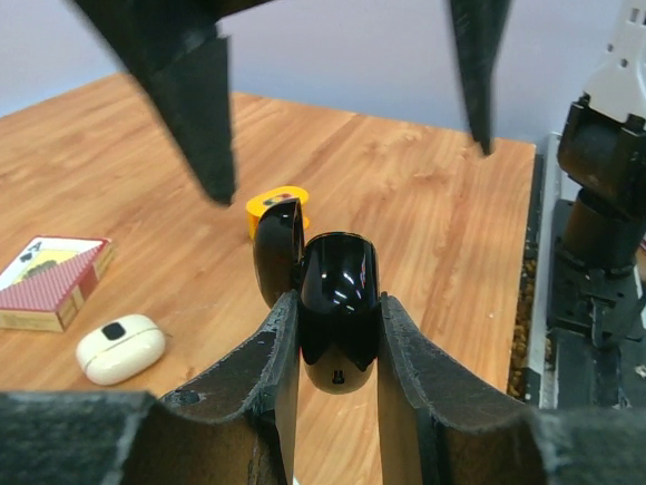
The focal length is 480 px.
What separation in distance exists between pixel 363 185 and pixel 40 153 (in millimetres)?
394

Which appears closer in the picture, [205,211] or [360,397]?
[360,397]

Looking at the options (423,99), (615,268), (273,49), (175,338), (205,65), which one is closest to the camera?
(175,338)

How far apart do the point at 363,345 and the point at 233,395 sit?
0.172ft

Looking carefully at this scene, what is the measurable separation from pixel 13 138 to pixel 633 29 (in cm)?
67.9

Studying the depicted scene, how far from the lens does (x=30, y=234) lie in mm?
463

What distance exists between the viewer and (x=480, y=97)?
0.417 ft

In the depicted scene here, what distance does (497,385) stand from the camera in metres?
0.110

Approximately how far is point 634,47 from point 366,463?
31.7cm

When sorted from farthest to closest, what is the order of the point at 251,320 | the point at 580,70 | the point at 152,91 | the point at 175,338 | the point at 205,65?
the point at 580,70, the point at 251,320, the point at 205,65, the point at 152,91, the point at 175,338

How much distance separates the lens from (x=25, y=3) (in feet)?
2.288

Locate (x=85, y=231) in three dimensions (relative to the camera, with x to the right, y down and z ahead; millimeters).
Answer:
(-225, -10, 469)

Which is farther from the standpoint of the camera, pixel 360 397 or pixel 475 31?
pixel 360 397

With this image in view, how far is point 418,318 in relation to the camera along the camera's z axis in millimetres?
375

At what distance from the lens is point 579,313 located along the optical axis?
370mm

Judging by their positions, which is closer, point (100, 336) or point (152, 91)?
point (152, 91)

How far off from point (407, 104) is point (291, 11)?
22.0 cm

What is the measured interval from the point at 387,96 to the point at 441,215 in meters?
0.309

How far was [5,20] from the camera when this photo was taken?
67.7 cm

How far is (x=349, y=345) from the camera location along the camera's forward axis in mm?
124

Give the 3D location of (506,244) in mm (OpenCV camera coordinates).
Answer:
(178, 2, 458)

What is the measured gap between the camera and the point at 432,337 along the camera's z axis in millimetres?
360

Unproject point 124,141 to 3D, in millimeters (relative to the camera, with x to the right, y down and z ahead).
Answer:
(-255, -130, 632)
